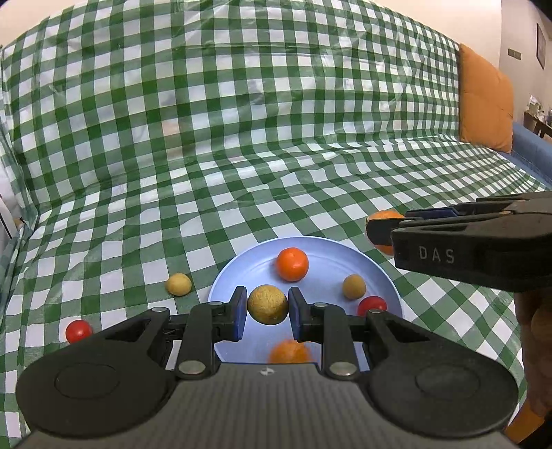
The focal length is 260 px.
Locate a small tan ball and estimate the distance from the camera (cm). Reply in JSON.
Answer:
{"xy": [354, 285], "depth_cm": 26.1}

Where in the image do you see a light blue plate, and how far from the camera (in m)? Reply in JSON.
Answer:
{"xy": [238, 276], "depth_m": 0.280}

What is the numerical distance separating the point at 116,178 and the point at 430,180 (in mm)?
673

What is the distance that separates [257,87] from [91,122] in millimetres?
343

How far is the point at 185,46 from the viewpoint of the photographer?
373 millimetres

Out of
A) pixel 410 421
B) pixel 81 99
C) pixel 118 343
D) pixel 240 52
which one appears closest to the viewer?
pixel 410 421

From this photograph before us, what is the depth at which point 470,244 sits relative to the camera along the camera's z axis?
7.2 centimetres

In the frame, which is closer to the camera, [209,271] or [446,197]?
[209,271]

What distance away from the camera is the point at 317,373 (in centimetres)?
5.8

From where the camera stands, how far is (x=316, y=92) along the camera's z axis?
52.3 cm

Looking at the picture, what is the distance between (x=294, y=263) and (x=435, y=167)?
53.1cm

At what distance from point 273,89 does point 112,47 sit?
34.9cm

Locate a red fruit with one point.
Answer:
(372, 305)

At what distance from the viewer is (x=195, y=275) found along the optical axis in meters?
0.299

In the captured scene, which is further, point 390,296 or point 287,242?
point 287,242

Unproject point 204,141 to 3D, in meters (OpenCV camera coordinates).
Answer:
(-0.131, -0.179, 0.487)

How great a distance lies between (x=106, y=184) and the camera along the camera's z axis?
1.399 ft

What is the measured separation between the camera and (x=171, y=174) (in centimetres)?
46.3

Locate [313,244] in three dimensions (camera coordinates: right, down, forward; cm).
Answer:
(5.4, 1.7, 31.1)

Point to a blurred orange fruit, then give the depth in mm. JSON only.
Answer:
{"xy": [288, 352], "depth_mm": 195}

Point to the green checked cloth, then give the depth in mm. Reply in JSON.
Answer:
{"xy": [276, 155], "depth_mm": 516}

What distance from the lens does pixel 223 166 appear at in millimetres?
479

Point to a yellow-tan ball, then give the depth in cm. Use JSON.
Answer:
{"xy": [178, 283], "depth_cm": 27.1}
